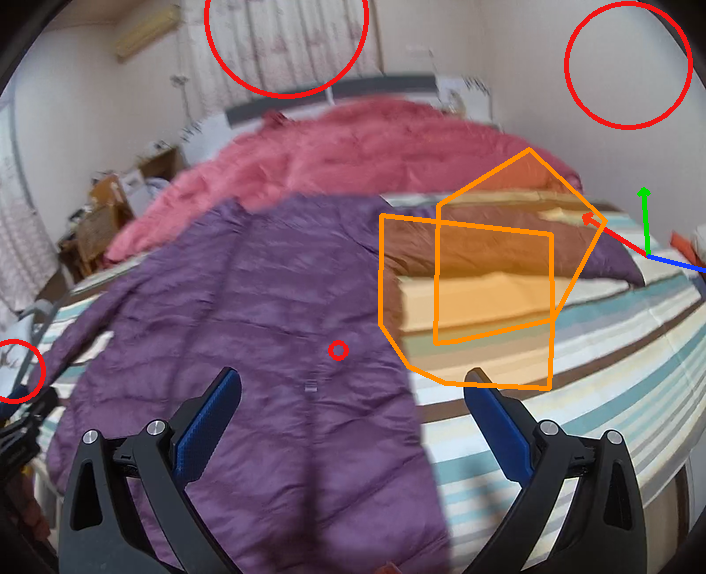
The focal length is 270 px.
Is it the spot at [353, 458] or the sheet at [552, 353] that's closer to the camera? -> the spot at [353, 458]
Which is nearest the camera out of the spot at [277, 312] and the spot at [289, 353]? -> the spot at [289, 353]
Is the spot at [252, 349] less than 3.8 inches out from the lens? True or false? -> false
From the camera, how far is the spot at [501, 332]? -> 9.2 inches
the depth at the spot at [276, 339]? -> 9.1 inches
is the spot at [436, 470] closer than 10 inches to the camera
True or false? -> true
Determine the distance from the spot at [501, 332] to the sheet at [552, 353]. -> 2.3 inches
